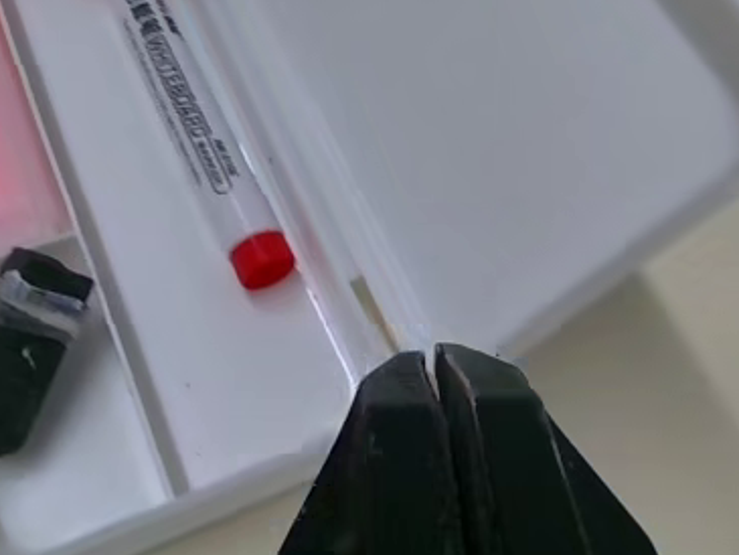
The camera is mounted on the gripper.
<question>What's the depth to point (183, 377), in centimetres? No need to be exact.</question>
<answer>about 17 centimetres</answer>
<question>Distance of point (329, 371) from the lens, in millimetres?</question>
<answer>about 173 millimetres</answer>
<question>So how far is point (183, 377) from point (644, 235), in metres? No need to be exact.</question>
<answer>about 0.10 metres</answer>
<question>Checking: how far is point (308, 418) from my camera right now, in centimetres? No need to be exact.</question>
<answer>about 17 centimetres</answer>
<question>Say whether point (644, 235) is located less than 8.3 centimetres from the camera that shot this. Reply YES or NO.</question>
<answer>NO</answer>
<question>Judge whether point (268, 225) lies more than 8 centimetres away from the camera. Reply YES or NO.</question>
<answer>YES</answer>
